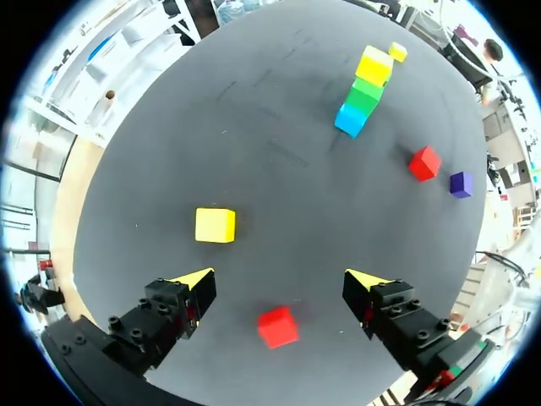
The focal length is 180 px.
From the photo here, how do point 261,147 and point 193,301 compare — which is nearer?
point 193,301

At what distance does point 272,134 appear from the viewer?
0.189m

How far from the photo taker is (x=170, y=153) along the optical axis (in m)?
0.191

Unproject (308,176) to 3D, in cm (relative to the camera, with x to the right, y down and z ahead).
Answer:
(3.1, -3.2, 18.1)

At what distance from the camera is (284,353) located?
0.510 ft

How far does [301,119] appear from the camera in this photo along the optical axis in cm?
19.0

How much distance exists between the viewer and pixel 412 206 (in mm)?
173

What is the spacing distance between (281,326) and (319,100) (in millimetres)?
257

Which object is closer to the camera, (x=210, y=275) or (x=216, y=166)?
(x=210, y=275)

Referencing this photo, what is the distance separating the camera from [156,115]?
0.201m

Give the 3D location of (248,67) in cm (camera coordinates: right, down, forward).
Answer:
(-4.6, -21.0, 20.5)

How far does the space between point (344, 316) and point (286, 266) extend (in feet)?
0.295

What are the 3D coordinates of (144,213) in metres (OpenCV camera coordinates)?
(-0.173, 0.009, 0.181)

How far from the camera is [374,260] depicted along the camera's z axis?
16.7 cm

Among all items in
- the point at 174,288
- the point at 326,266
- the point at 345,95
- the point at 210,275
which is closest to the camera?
the point at 174,288

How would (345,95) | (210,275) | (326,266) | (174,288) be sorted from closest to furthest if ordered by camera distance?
1. (174,288)
2. (210,275)
3. (326,266)
4. (345,95)

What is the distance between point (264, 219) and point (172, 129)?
176 millimetres

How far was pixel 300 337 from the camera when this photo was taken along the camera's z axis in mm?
159

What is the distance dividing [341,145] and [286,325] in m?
0.194

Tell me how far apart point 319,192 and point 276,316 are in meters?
0.132

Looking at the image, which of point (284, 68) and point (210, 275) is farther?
point (284, 68)

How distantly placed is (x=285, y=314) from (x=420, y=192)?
0.215 metres

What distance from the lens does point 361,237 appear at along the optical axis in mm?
171
